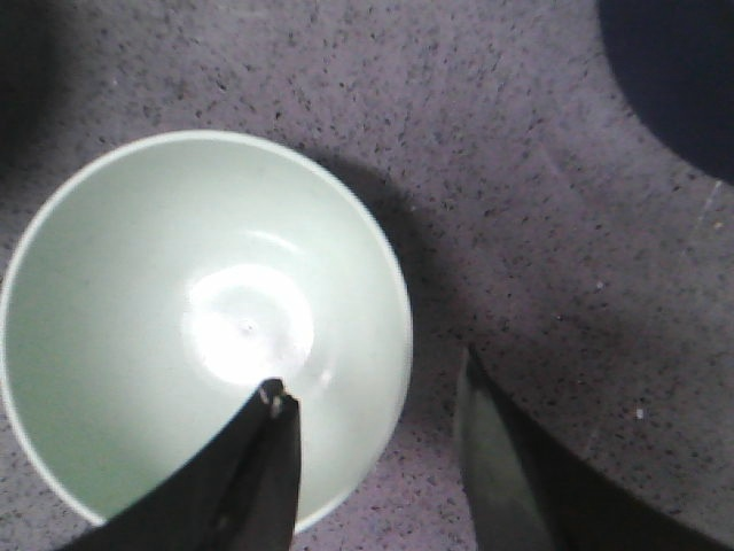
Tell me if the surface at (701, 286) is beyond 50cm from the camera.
no
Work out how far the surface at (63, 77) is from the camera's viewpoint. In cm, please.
23.6cm
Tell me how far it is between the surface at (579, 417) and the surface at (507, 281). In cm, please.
6.0cm
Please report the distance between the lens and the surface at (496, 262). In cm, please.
23.0cm
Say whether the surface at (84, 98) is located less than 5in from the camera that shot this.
no
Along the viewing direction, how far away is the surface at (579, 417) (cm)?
22.5cm
